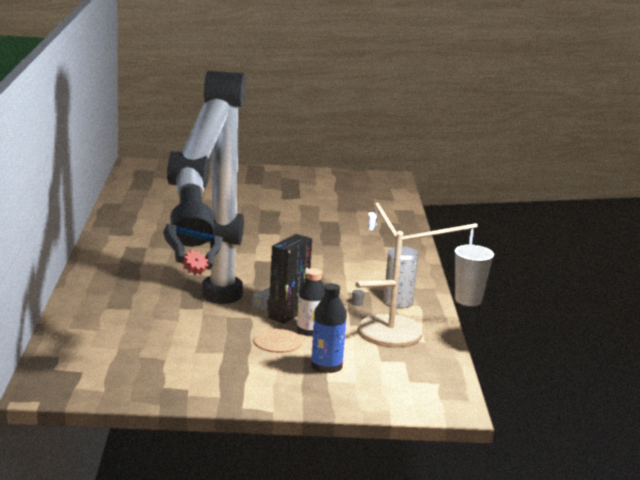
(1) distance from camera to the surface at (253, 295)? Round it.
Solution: Along the camera's viewing axis, the surface at (253, 295) is 2.4 m out.
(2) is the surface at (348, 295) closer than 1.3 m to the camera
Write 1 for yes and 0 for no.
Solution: 0
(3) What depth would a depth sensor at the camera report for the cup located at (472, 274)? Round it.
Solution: The camera's distance to the cup located at (472, 274) comes out to 2.2 m.
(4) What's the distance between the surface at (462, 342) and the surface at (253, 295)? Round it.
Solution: Measured in 3D, the distance from the surface at (462, 342) to the surface at (253, 295) is 0.5 m.
